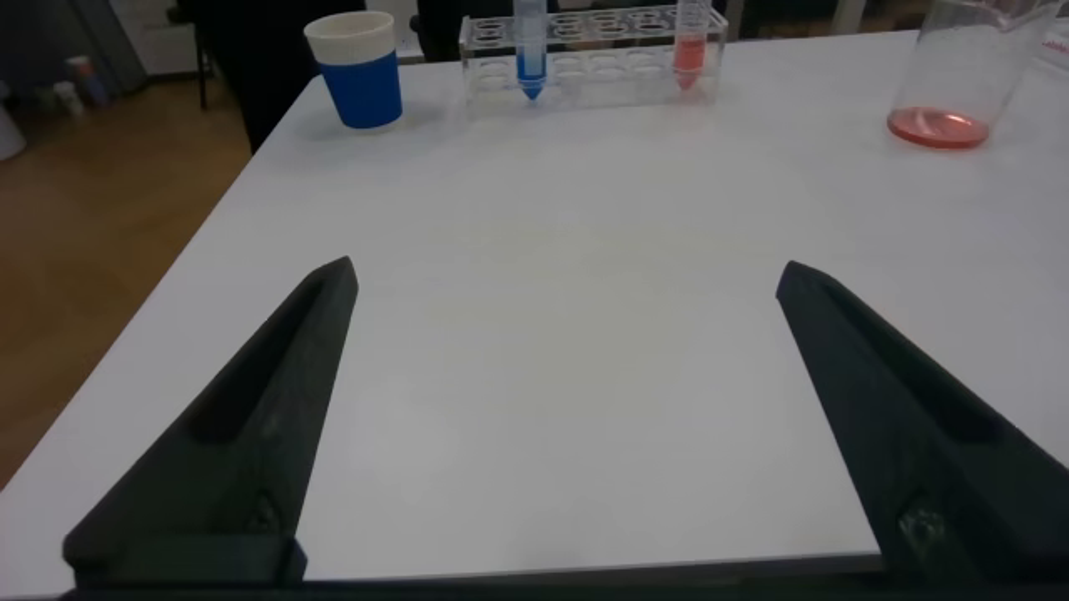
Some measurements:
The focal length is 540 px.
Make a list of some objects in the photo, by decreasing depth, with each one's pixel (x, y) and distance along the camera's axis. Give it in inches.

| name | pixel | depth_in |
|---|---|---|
| clear plastic tube rack | [643, 55] | 22.9 |
| test tube with blue liquid | [530, 85] | 19.7 |
| test tube with red liquid | [694, 62] | 19.4 |
| blue and white paper cup | [354, 52] | 17.6 |
| clear glass beaker | [969, 57] | 14.8 |

